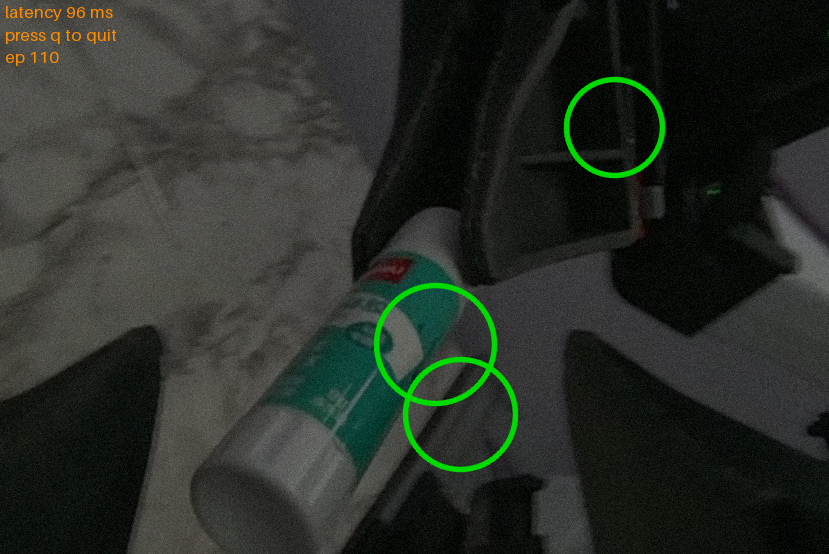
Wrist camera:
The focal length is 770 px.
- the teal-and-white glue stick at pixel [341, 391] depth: 11.2 centimeters
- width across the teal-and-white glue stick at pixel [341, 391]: 1.8 centimeters
